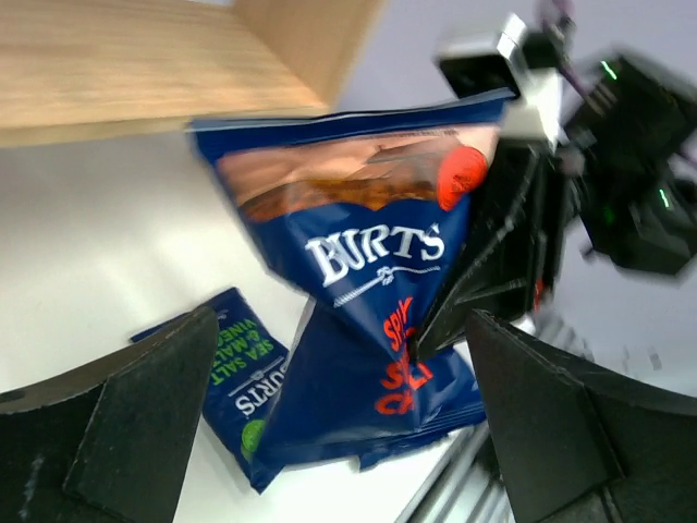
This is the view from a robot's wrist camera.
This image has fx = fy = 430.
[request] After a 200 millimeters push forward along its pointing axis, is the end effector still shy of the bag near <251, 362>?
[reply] no
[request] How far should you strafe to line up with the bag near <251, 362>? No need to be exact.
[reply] 10 centimeters to the left
